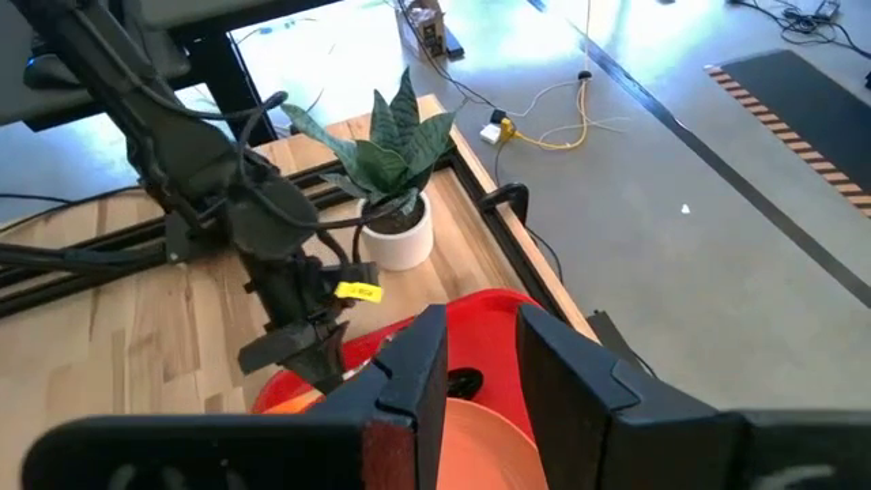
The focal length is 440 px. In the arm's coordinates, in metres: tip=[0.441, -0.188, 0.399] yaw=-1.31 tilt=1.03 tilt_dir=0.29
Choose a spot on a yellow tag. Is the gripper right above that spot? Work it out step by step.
Yellow tag: pixel (357, 290)
Where the gripper would land: below the picture
Offset right in the picture ≈ -0.108 m
Offset up in the picture ≈ 0.173 m
Picture right, in the arm's axes = (cos(yaw), sin(yaw)) = (cos(-1.31), sin(-1.31)) = (0.258, -0.966)
Picture up, in the arm's axes = (-sin(yaw), cos(yaw)) = (0.966, 0.258)
Move = offset right × picture right + offset up × picture up = -0.108 × (0.258, -0.966) + 0.173 × (0.966, 0.258) = (0.139, 0.149) m
Target = tip + move = (0.441, -0.188) + (0.139, 0.149) = (0.580, -0.039) m
Distance to move = √(0.139² + 0.149²) = 0.204 m
Lined up (within 0.02 m)? 0.204 ≥ 0.02, so no
